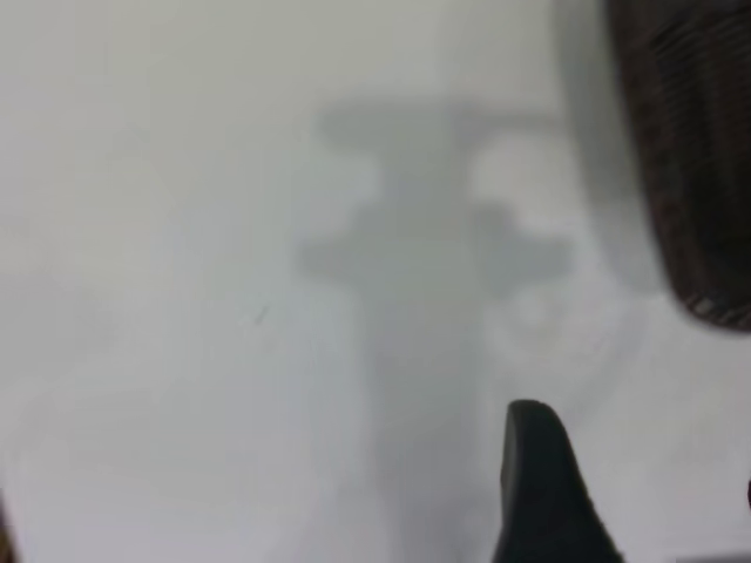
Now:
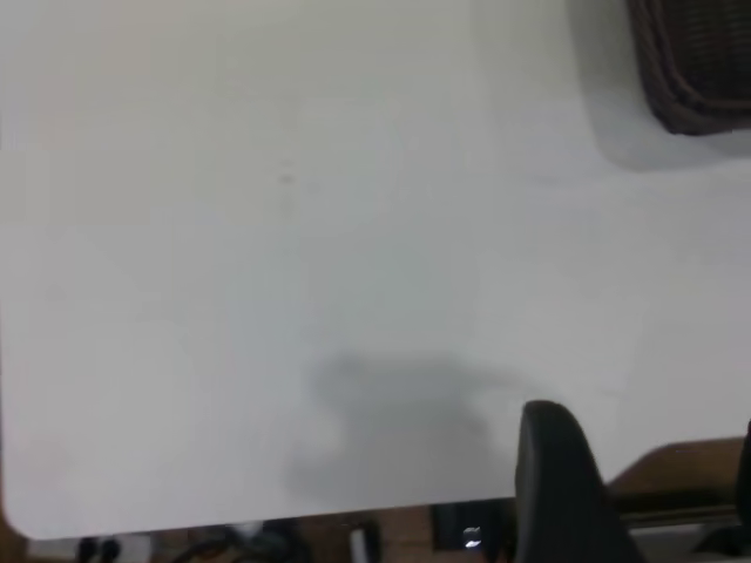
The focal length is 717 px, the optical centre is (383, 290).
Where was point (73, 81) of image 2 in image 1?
[13, 212]
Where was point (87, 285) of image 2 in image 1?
[68, 430]
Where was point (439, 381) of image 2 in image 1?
[440, 513]
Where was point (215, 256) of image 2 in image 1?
[196, 396]
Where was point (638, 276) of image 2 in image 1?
[645, 404]
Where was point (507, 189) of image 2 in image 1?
[503, 316]
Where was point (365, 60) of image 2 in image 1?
[338, 177]
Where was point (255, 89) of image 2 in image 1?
[217, 215]
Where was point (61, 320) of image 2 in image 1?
[48, 465]
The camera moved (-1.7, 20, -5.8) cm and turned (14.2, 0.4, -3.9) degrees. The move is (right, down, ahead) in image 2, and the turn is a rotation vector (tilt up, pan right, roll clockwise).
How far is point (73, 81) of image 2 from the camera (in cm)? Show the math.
Same point in image 1: (13, 212)
Lens distortion: small
Without the rotation = (13, 212) rotated by (-14.2, -0.4, 3.9) degrees = (7, 365)
Parallax in y = 365 - 81 = 284 px
Pixels from centre = 365 - 290 = 75 px
Depth = (focal length * move down - pixels from centre * move ahead) / parallax = (717 * 20 - 75 * (-5.8)) / 284 = (14340 - (-435)) / 284 = 14775 / 284 = 52.0 cm
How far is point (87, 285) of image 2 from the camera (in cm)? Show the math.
Same point in image 1: (68, 430)
Lens distortion: small
Without the rotation = (68, 430) rotated by (-14.2, -0.4, 3.9) degrees = (20, 604)
Parallax in y = 604 - 285 = 319 px
Pixels from centre = 604 - 290 = 314 px
Depth = (focal length * move down - pixels from centre * move ahead) / parallax = (717 * 20 - 314 * (-5.8)) / 319 = (14340 - (-1821.2)) / 319 = 16161.2 / 319 = 50.7 cm
